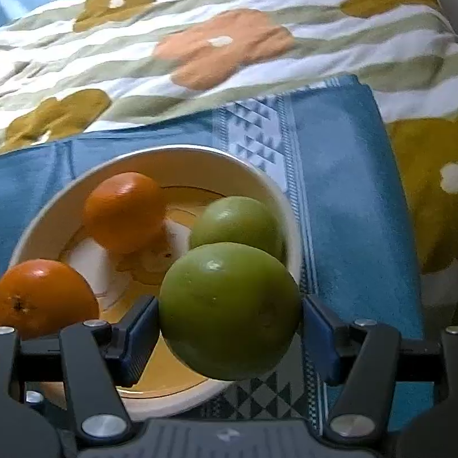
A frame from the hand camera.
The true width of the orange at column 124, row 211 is 6cm.
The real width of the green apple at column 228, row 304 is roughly 5cm.
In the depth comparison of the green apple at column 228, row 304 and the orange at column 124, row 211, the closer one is the green apple.
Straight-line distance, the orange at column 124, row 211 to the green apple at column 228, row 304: 16cm.
